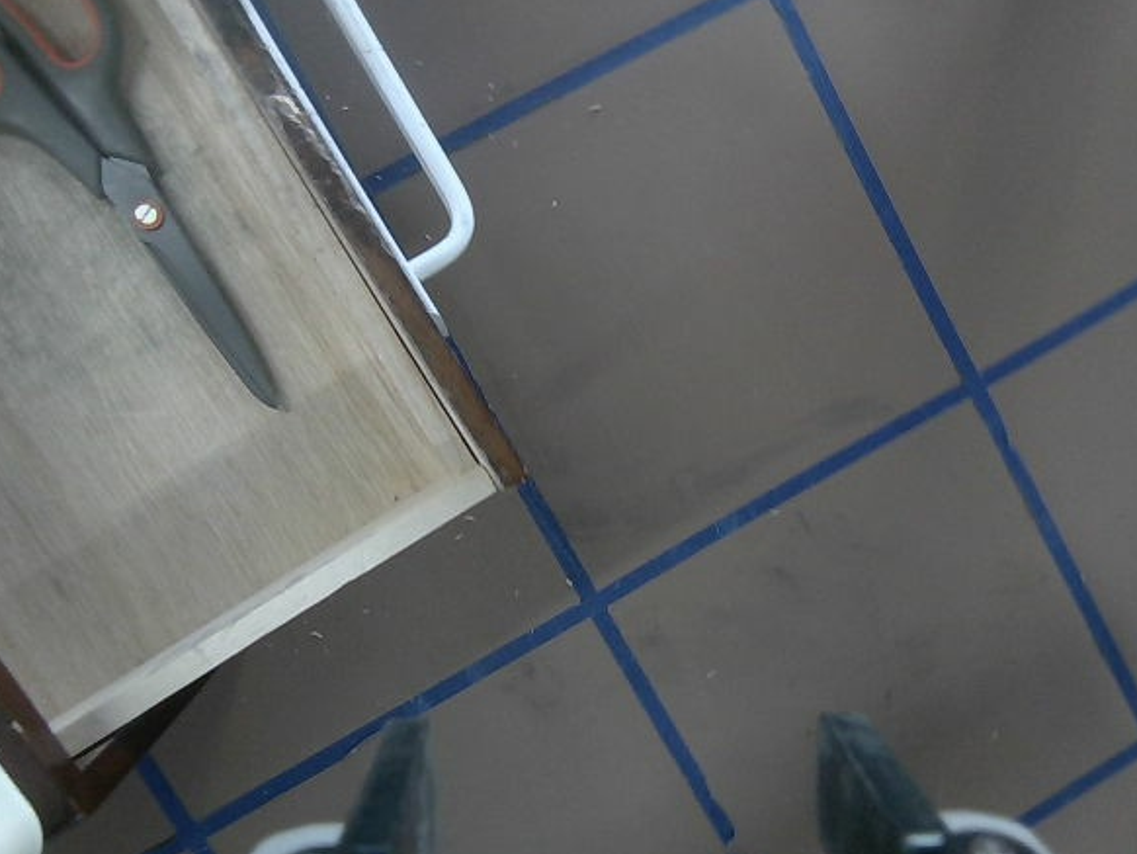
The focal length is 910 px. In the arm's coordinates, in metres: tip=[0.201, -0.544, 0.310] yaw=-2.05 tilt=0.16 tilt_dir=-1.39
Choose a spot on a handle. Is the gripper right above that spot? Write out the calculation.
Handle: pixel (49, 4)
Spot straight below the gripper: (511, 540)
Offset right in the image ≈ -0.166 m
Offset up in the image ≈ 0.213 m
Image right, in the arm's axes = (cos(yaw), sin(yaw)) = (cos(-2.05), sin(-2.05)) = (-0.461, -0.887)
Image up, in the arm's axes = (-sin(yaw), cos(yaw)) = (0.887, -0.461)
Move = offset right × image right + offset up × image up = -0.166 × (-0.461, -0.887) + 0.213 × (0.887, -0.461) = (0.265, 0.049) m
New position = tip + move = (0.201, -0.544) + (0.265, 0.049) = (0.466, -0.495) m
Length of the move = √(0.265² + 0.049²) = 0.269 m
Lined up (within 0.02 m)? 0.269 ≥ 0.02, so no
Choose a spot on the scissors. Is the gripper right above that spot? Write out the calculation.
Scissors: pixel (36, 86)
Spot straight below the gripper: (511, 540)
Offset right in the image ≈ -0.167 m
Offset up in the image ≈ 0.180 m
Image right, in the arm's axes = (cos(yaw), sin(yaw)) = (cos(-2.05), sin(-2.05)) = (-0.461, -0.887)
Image up, in the arm's axes = (-sin(yaw), cos(yaw)) = (0.887, -0.461)
Move = offset right × image right + offset up × image up = -0.167 × (-0.461, -0.887) + 0.180 × (0.887, -0.461) = (0.237, 0.065) m
New position = tip + move = (0.201, -0.544) + (0.237, 0.065) = (0.438, -0.479) m
Length of the move = √(0.237² + 0.065²) = 0.246 m
Lined up (within 0.02 m)? 0.246 ≥ 0.02, so no
